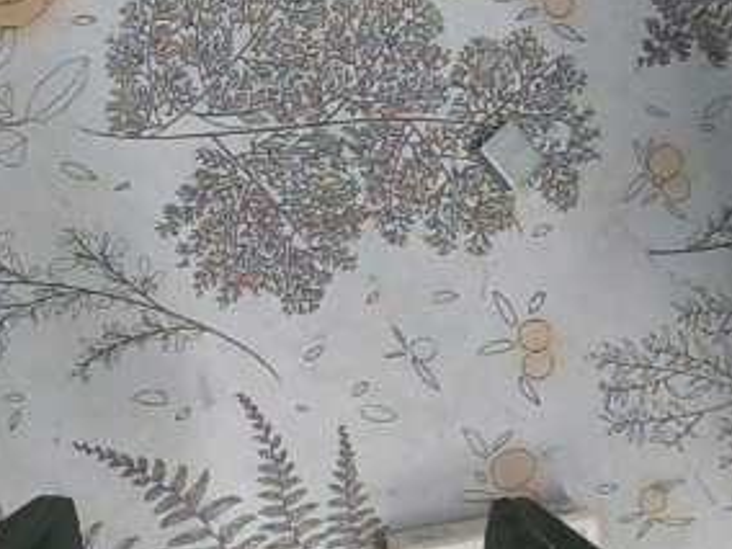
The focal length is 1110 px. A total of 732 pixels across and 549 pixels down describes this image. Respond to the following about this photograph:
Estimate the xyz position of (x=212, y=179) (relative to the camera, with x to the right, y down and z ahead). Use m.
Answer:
(-0.039, -0.024, 0.284)

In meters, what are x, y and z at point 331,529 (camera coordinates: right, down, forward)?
(-0.010, 0.068, 0.289)

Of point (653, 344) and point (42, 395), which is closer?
point (42, 395)

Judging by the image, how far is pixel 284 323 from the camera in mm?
288

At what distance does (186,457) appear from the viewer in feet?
0.92

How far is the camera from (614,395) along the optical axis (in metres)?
0.31

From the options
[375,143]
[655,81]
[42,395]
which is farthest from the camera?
[655,81]

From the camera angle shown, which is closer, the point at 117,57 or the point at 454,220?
the point at 117,57

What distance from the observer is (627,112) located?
0.31 metres

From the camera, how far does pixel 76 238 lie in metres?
0.28

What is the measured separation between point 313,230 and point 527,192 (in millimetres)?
60

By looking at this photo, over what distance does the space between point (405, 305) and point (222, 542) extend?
0.08 meters

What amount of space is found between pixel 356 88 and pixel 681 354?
11.7cm

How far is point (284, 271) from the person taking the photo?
28.8 cm

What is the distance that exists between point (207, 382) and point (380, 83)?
0.09 meters

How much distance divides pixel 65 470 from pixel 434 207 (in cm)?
11.8

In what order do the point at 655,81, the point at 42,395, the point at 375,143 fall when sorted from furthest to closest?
the point at 655,81
the point at 375,143
the point at 42,395

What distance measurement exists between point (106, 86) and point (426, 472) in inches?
5.11

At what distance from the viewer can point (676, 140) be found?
0.32 meters

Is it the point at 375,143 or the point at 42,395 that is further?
the point at 375,143

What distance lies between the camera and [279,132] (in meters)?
0.29

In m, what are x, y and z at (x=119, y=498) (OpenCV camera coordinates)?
(-0.063, 0.057, 0.276)

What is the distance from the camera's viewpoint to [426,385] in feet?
0.97
